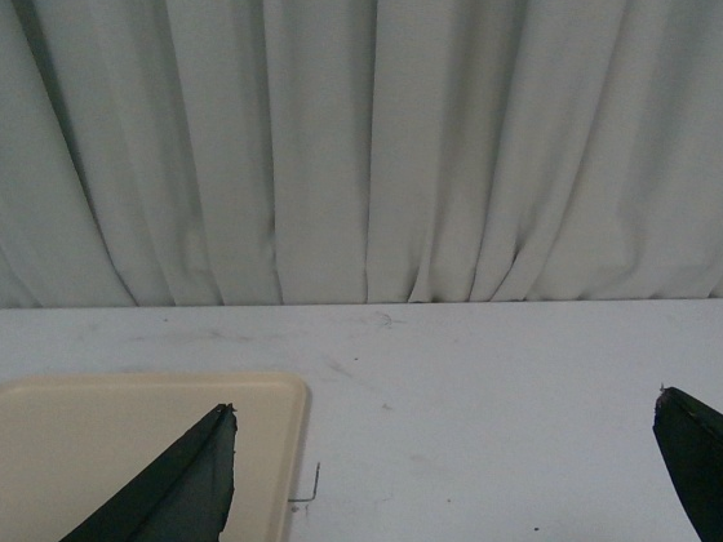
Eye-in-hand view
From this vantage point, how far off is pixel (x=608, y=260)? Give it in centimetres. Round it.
It's 58 cm away.

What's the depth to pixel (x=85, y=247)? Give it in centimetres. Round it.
Around 59 cm.

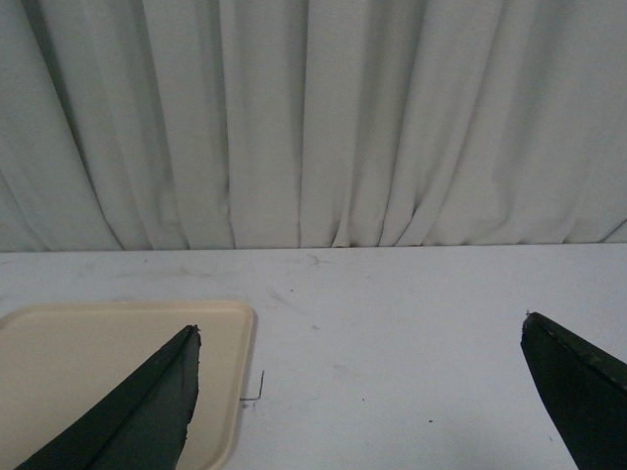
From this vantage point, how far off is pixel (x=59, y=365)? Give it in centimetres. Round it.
It's 43 cm away.

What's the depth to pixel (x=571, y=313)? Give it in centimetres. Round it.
Around 50 cm.

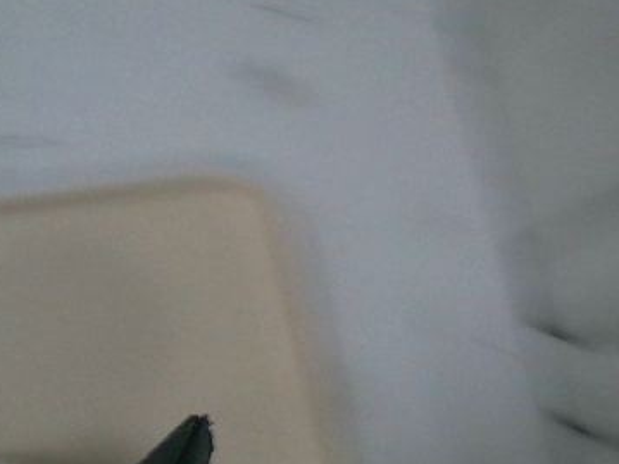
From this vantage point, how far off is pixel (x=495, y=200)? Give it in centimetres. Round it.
It's 42 cm away.

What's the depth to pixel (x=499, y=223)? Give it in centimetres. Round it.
Around 42 cm.

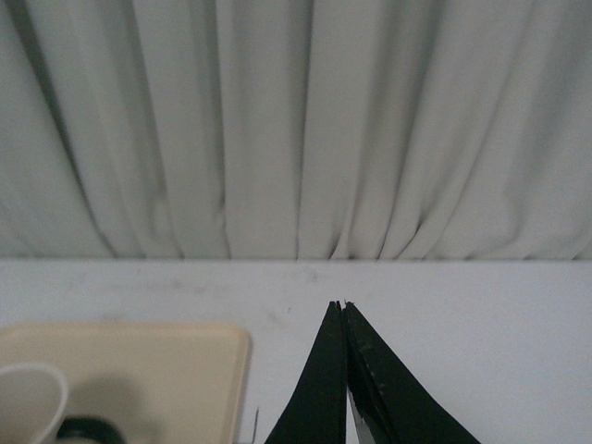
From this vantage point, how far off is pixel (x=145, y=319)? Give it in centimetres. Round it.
It's 47 cm away.

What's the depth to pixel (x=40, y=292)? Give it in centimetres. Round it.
Around 52 cm.

